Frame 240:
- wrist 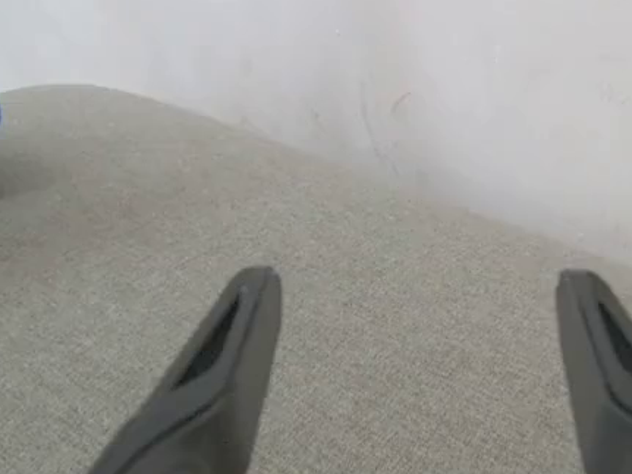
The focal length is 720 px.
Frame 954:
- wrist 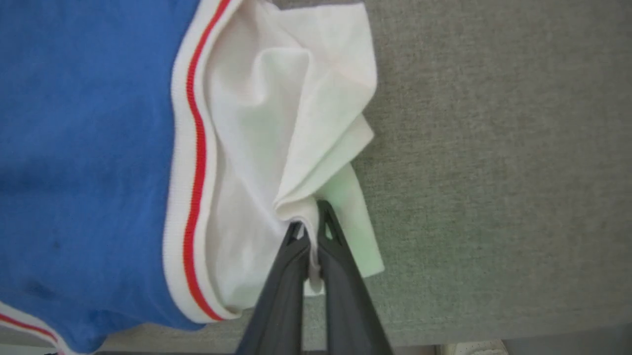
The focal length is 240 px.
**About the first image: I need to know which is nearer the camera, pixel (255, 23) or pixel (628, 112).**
Pixel (628, 112)

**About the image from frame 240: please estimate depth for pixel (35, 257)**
392 mm

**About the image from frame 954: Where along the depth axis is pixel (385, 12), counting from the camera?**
123 mm

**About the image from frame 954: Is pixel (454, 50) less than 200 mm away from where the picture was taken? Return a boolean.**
True

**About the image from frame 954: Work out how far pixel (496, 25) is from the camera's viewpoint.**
118 mm

